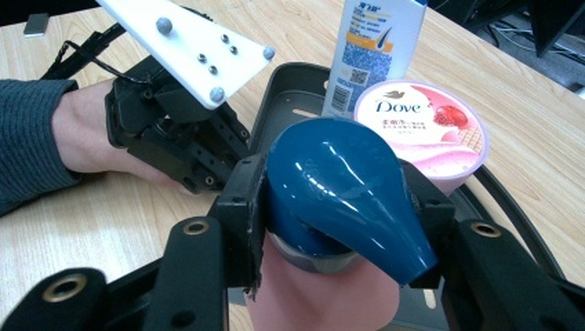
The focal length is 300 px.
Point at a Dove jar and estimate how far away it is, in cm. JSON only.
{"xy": [431, 127], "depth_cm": 21.2}
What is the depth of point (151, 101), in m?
0.17
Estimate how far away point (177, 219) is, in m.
0.23
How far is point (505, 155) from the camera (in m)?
0.30
